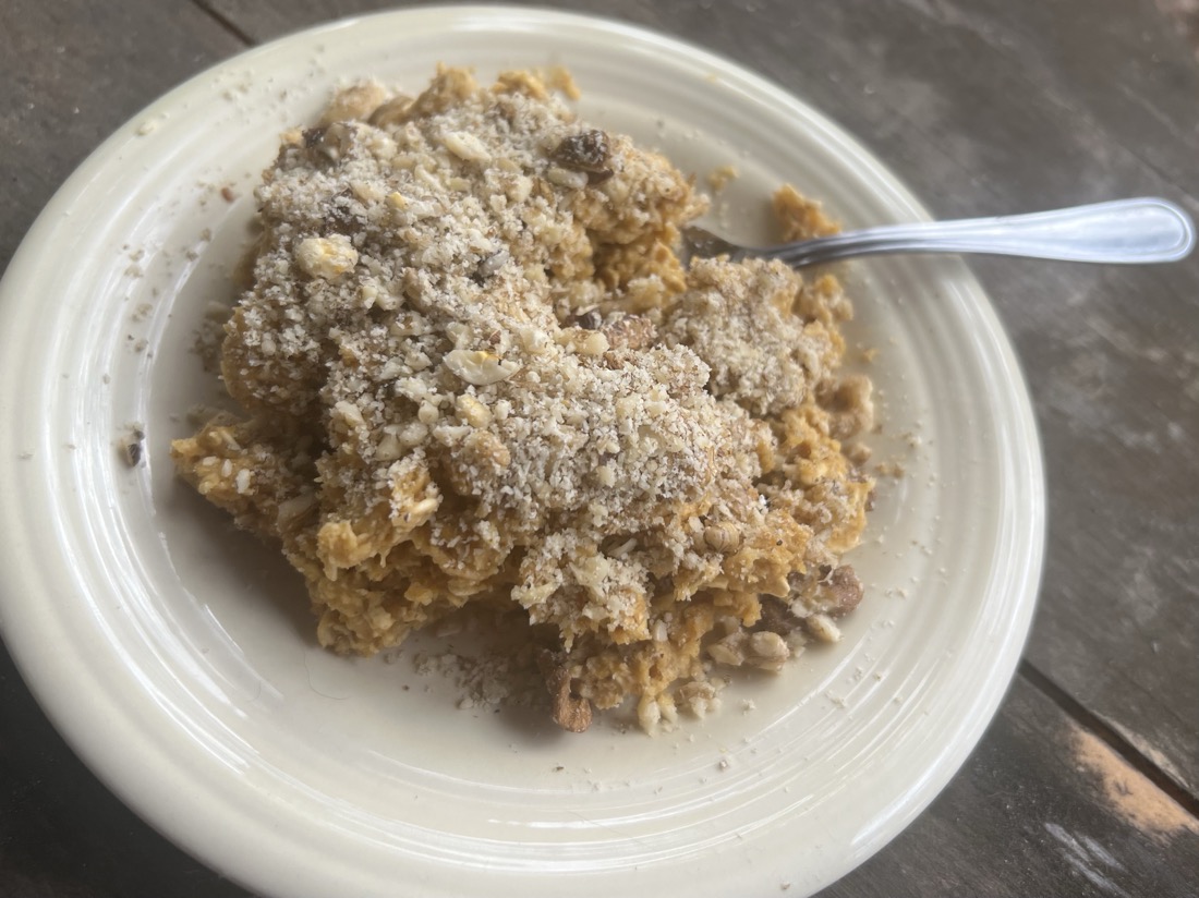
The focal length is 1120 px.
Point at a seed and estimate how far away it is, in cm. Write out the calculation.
Pixel: (480, 366)
Edges: (445, 360), (519, 369)
Size in the image = sqrt((519 - 445)**2 + (369 - 360)**2) = 75 px
True size ~ 1.6 cm
Depth = focal length * true size / size in the image = 1120 * 1.6 / 75 = 23.9 cm
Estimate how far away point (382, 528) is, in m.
0.234
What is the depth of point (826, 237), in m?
0.308
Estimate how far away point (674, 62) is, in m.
0.314
